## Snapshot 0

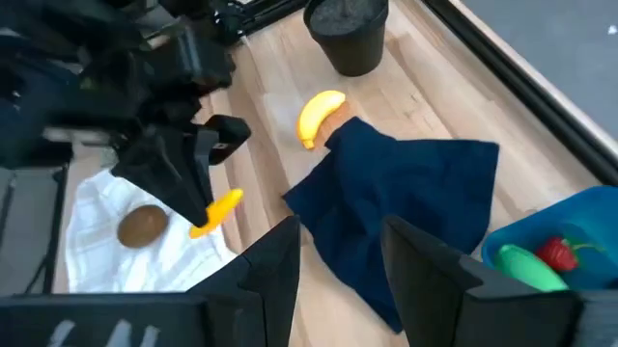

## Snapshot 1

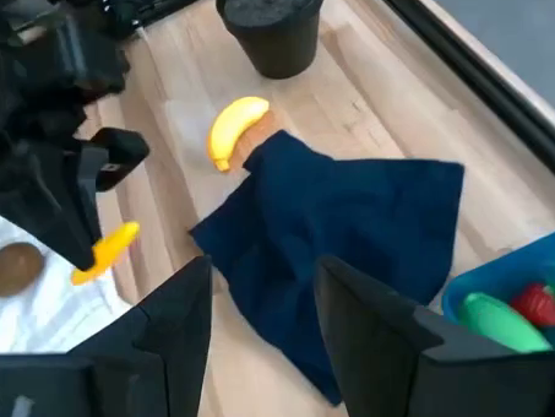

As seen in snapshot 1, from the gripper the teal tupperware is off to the right.
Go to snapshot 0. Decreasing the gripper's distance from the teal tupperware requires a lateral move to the right.
